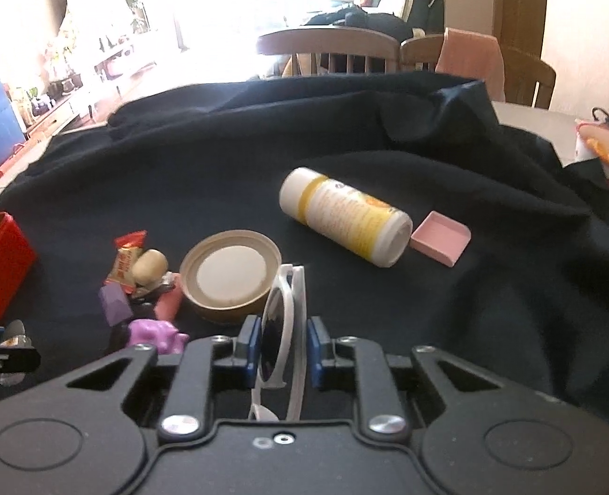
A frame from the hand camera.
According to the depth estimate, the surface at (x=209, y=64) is 3.341 m from the camera.
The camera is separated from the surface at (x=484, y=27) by 1.500 m.
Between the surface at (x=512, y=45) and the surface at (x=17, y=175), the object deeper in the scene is the surface at (x=512, y=45).
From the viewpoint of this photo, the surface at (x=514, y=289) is 0.232 m away.
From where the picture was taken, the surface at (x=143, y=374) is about 0.072 m away.
